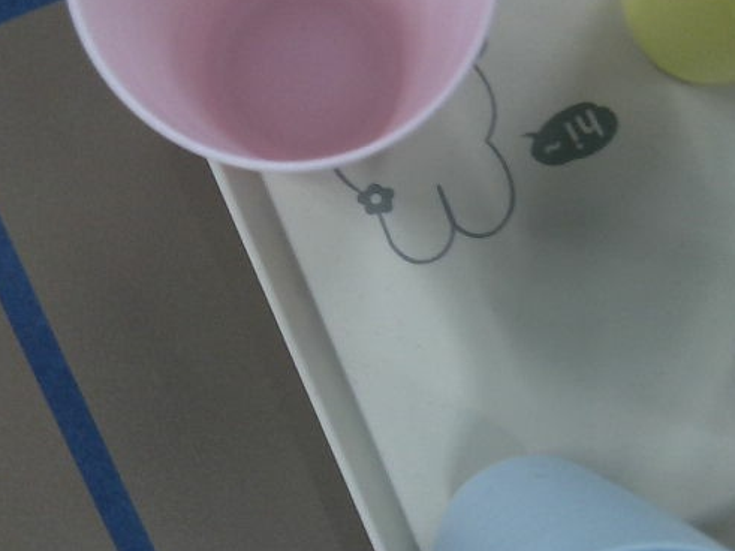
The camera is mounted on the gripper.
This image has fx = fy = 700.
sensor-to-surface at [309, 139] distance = 20.2 centimeters
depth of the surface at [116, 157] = 20.5 centimeters
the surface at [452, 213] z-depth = 20.7 centimeters
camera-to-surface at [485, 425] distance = 20.9 centimeters
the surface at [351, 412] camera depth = 20.7 centimeters
